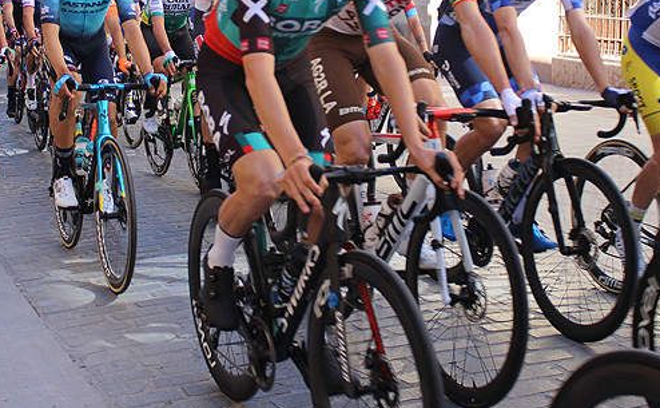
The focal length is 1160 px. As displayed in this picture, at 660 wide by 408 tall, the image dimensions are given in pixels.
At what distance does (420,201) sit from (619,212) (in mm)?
1188

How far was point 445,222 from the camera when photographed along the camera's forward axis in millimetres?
4421

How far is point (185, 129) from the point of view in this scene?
10.1 metres

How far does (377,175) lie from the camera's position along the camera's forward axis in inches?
141

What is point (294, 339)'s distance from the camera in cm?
405

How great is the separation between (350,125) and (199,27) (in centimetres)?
414

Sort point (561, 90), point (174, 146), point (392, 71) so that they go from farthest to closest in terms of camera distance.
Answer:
point (561, 90) > point (174, 146) > point (392, 71)

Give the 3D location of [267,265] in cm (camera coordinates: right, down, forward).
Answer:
(-23, 22, 424)

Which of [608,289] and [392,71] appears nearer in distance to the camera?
[392,71]

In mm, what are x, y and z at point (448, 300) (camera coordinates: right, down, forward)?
(451, 366, 4464)

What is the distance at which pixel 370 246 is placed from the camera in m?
4.44

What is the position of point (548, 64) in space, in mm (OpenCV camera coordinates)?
(3767, -2400, 20077)

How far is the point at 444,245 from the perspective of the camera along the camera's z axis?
14.6 ft

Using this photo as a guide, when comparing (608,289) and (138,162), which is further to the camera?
(138,162)

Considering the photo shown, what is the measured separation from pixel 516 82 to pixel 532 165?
1.01 metres

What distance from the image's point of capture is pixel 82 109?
7.13 meters

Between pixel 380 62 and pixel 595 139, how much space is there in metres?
8.88

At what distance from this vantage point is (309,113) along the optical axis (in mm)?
4805

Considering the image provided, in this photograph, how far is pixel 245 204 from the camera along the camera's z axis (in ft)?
13.6

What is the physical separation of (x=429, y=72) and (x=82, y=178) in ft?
8.17

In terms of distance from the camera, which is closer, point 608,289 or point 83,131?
point 608,289

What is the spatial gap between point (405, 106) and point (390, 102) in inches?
2.9

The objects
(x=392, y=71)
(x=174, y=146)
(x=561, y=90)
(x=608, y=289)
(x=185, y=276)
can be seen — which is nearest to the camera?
(x=392, y=71)
